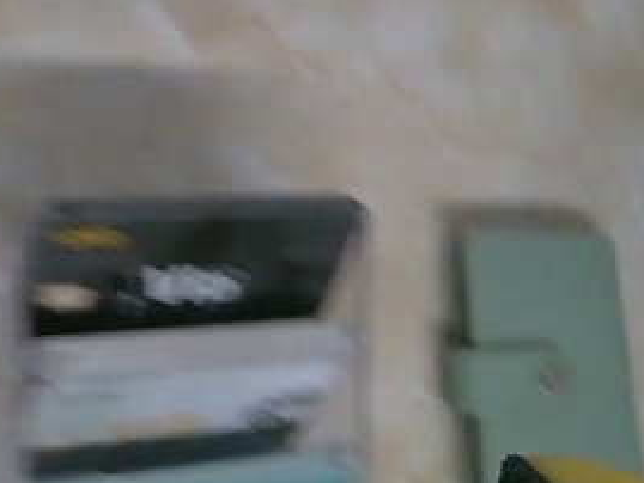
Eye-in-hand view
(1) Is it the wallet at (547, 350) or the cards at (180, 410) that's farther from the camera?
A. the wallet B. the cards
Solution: A
